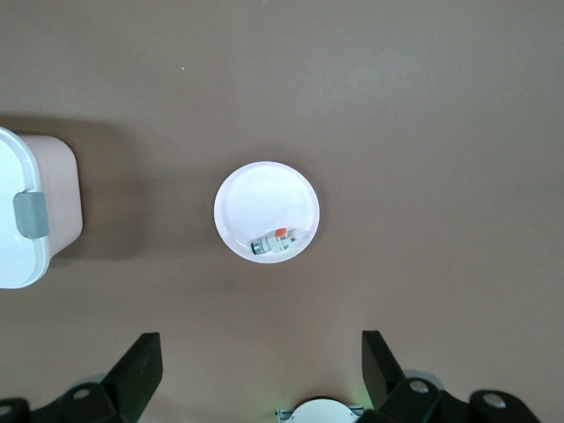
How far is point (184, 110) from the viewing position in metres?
0.573

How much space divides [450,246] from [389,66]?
0.333m

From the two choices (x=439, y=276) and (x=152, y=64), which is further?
(x=439, y=276)

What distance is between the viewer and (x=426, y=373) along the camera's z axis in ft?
2.266

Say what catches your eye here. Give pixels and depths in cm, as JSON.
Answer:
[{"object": "pink plate", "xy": [256, 198], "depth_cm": 60.2}]

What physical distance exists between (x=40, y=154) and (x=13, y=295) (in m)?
0.368

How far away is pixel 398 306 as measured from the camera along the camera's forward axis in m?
0.652

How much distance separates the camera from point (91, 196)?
61.9 cm

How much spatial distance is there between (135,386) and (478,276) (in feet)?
2.160

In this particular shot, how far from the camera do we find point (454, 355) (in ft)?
2.220

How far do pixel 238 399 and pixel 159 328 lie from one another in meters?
0.231

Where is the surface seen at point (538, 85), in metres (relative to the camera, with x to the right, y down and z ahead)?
(0.406, -0.204, 0.539)

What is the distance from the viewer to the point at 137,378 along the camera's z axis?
126mm

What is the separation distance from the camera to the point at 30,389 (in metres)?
0.742

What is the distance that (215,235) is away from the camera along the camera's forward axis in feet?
2.066

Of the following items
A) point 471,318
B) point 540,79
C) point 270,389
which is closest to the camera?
point 540,79

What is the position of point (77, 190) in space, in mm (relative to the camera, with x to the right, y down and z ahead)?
(-363, -39, 593)

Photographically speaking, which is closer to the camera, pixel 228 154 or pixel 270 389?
pixel 228 154
